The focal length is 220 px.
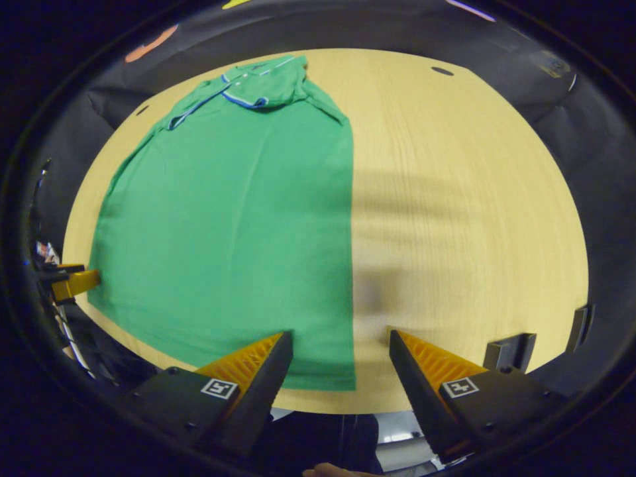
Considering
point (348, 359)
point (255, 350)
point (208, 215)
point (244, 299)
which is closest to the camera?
point (255, 350)

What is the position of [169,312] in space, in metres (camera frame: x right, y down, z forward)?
(-0.150, 0.079, 0.158)

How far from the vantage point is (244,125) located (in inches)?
8.45

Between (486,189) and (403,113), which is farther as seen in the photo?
(403,113)

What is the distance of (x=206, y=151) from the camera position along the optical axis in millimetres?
207

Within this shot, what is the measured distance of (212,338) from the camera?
5.85 inches

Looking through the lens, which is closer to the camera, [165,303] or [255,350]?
[255,350]

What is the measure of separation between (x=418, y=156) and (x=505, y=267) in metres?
0.15

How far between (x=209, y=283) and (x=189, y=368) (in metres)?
0.11

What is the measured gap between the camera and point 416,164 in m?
0.17

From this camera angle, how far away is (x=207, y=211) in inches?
7.18

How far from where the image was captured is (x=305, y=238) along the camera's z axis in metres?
0.16

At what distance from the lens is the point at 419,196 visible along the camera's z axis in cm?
16.4

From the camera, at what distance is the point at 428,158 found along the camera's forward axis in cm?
17.6

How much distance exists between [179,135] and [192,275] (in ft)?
0.80

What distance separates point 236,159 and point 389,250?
18.0cm

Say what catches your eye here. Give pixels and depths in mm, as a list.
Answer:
- shirt (225,218): 178 mm

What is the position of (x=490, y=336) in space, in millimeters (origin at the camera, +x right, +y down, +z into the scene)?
(147, 97, 118)
